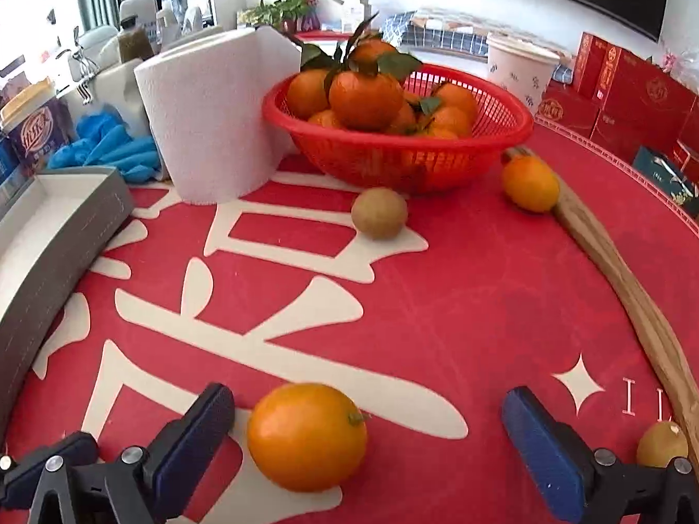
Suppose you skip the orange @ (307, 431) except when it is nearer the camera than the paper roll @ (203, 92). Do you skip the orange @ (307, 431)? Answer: no
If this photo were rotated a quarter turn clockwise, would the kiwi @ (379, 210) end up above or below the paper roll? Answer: below
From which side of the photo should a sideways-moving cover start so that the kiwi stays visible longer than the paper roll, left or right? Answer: left
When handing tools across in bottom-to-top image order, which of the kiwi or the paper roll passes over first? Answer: the kiwi
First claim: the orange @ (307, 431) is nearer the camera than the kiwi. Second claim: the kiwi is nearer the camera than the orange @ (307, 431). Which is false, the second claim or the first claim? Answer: the second claim
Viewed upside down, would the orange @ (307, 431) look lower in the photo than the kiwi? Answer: no
